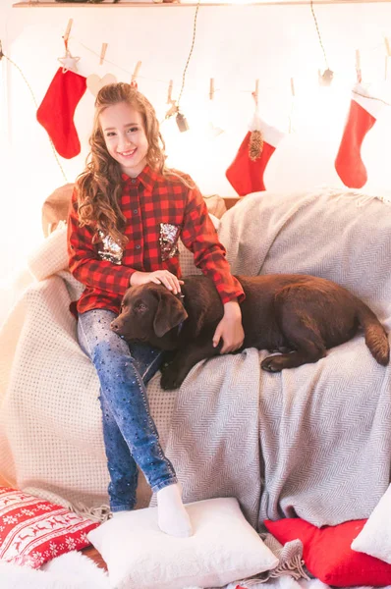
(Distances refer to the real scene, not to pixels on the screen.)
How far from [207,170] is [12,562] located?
2148 millimetres

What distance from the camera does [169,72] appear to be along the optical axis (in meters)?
3.50

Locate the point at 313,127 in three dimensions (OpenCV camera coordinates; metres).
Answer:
(0.56, -0.80, 3.52)

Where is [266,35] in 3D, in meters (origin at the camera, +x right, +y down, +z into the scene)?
(0.33, -1.20, 3.41)

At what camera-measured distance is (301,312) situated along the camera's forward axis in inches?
95.5

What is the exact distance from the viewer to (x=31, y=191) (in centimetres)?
377

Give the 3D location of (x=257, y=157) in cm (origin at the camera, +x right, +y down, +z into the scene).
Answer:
(28, -62, 336)

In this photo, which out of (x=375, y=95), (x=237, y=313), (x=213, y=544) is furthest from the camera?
(x=375, y=95)

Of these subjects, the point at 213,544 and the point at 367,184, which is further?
the point at 367,184

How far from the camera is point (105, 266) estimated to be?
2.45 meters

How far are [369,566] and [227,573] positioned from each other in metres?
0.37

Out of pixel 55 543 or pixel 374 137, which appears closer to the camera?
pixel 55 543

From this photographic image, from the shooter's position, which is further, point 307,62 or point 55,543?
point 307,62

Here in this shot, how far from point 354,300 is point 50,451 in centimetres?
116

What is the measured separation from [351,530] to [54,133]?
7.32 feet

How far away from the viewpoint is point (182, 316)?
227 cm

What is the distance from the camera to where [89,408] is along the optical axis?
237 cm

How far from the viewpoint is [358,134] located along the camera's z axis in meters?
3.32

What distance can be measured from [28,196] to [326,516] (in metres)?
2.33

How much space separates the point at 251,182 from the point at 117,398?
161 centimetres

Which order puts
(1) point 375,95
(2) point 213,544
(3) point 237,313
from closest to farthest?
(2) point 213,544, (3) point 237,313, (1) point 375,95

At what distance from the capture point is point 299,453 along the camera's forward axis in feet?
7.42

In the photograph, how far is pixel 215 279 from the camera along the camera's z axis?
2488 mm
